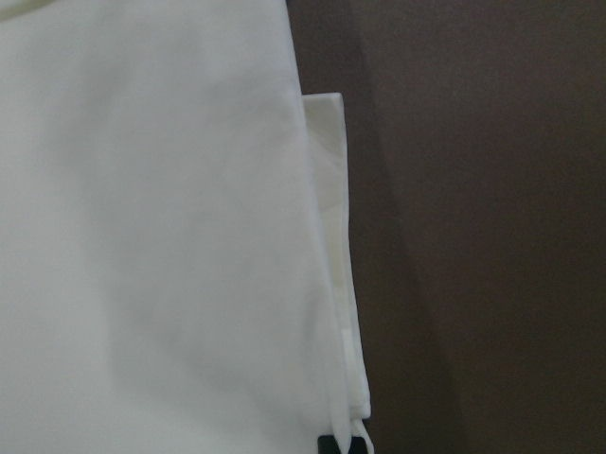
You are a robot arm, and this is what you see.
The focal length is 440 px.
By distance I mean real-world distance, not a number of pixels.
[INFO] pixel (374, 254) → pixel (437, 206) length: 0.029 metres.
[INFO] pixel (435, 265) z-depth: 0.161 metres.
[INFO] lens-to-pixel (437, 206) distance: 0.160 metres.
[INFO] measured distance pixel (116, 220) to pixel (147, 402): 0.074 metres.
